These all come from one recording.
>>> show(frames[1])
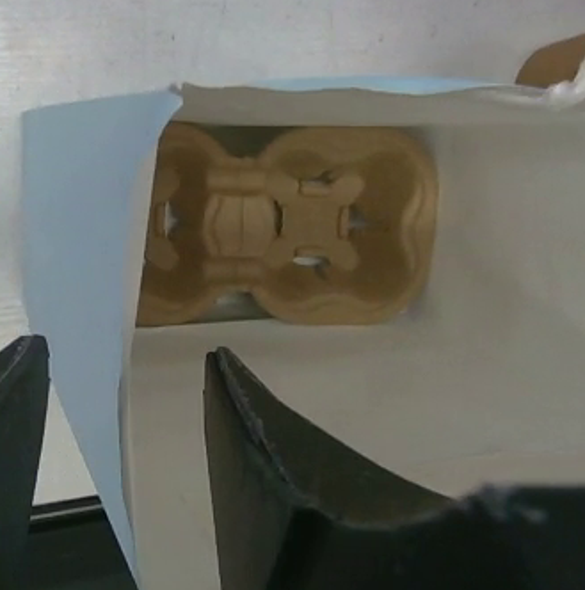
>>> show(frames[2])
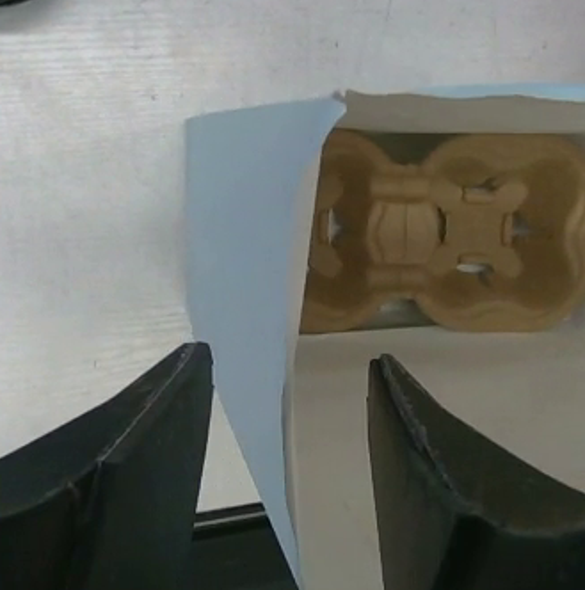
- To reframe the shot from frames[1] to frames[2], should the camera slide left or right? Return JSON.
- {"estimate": "left"}
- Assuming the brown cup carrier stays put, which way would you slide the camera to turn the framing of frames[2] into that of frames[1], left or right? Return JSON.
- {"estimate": "right"}
